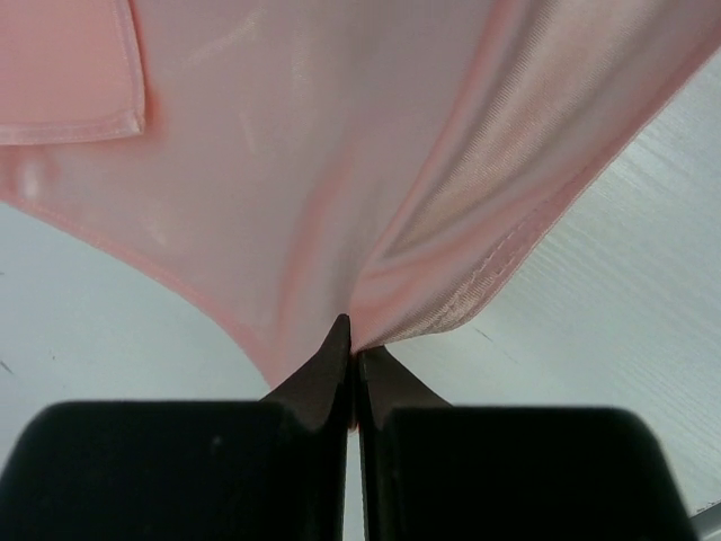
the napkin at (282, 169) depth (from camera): 172 mm
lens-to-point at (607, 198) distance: 146 mm
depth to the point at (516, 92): 144 mm
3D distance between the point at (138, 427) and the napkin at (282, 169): 149 mm
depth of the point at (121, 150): 187 mm
